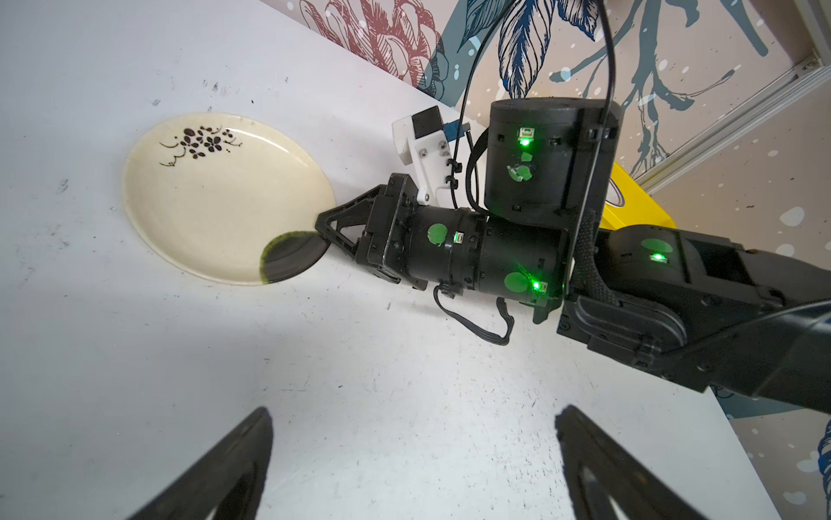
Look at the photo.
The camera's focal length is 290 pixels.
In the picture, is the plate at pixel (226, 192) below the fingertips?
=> No.
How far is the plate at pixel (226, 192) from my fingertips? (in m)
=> 0.250 m.
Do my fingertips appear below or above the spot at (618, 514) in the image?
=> Above.
